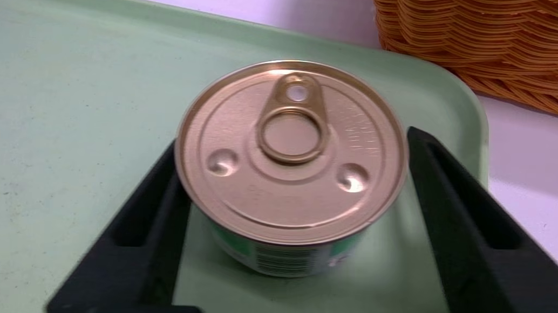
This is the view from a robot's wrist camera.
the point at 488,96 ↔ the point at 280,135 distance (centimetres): 14.7
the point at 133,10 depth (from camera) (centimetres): 21.4
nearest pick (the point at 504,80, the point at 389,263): point at 389,263
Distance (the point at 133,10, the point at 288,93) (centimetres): 16.5
